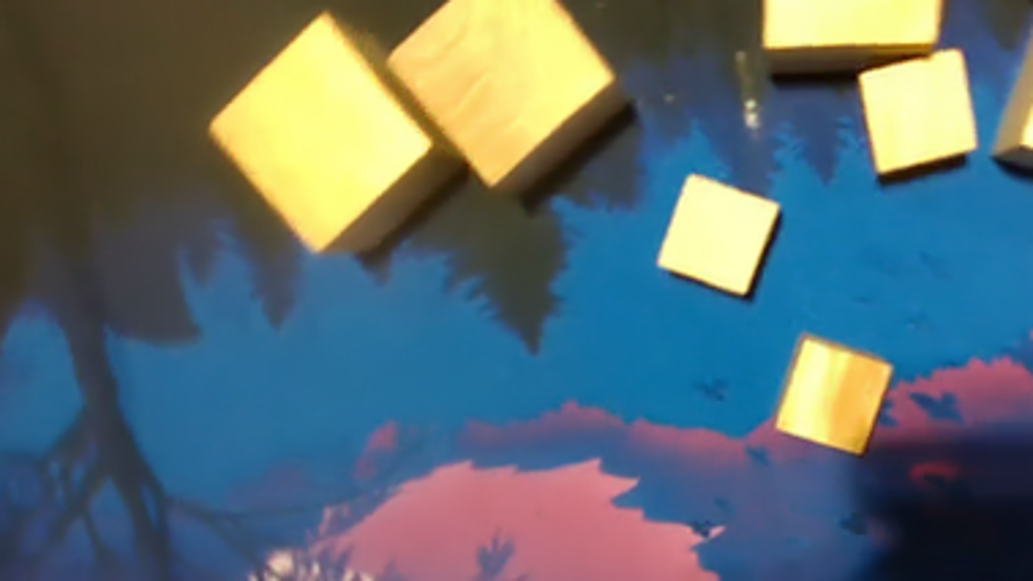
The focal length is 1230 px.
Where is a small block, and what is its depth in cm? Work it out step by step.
Location: (726, 219)
Edges: (701, 283), (735, 188)
Size in the image = √((735 − 701)² + (283 − 188)²) = 101 px
Physical size ≈ 3.1 cm
Distance from the camera = focal length × physical size / size in the image = 1230 × 3.1 / 101 = 37.8 cm
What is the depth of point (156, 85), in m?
0.42
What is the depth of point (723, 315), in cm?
41.6
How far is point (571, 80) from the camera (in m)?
0.36
